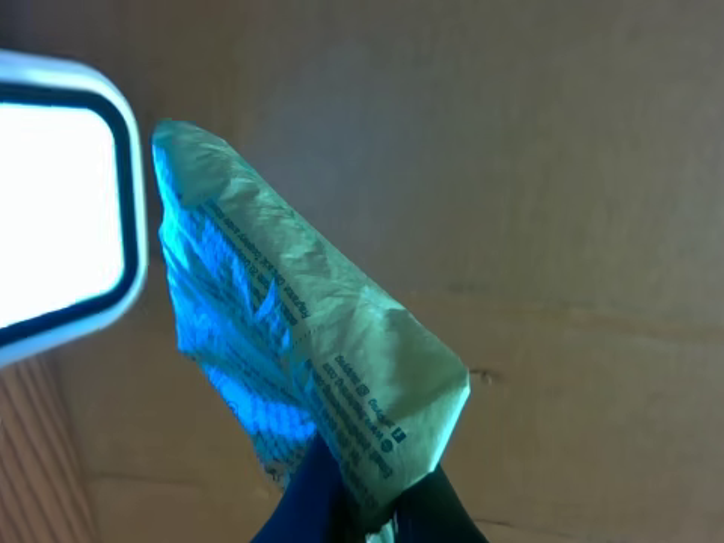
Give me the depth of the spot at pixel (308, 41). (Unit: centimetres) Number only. 19.5
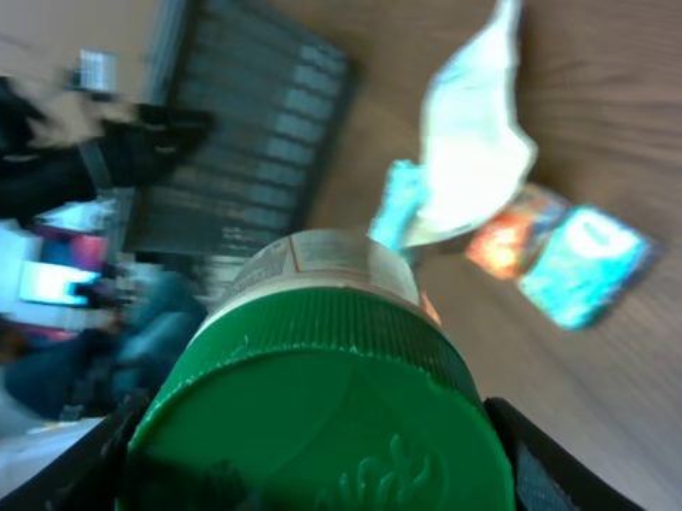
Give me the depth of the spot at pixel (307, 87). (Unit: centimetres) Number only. 63.9
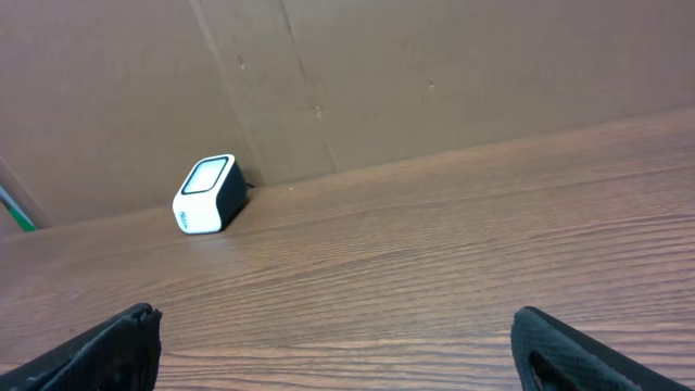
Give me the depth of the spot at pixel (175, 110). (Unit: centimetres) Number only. 65.5
